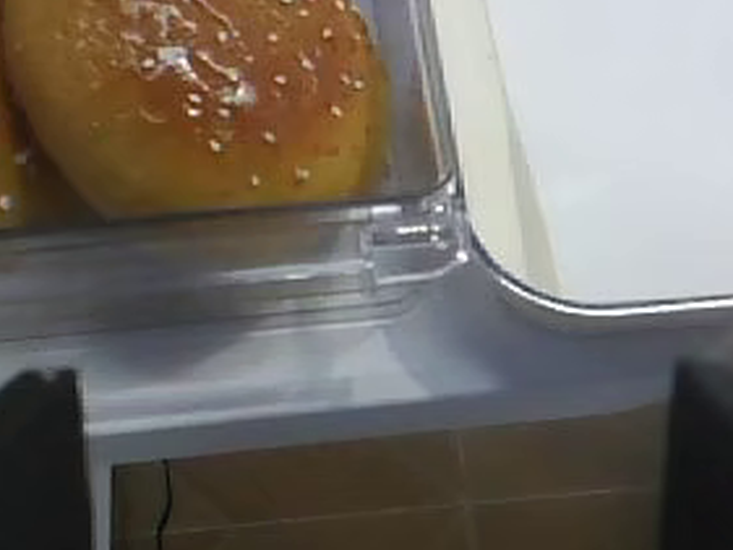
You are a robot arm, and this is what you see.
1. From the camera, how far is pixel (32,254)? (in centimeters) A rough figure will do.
I'd estimate 25 cm.
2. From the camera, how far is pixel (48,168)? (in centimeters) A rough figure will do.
I'd estimate 27 cm.
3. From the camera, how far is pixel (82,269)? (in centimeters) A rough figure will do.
I'd estimate 26 cm.
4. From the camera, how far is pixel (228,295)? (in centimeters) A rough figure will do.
I'd estimate 28 cm.
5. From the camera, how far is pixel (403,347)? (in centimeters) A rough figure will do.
I'd estimate 29 cm.
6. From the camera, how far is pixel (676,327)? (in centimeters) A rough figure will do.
I'd estimate 28 cm.
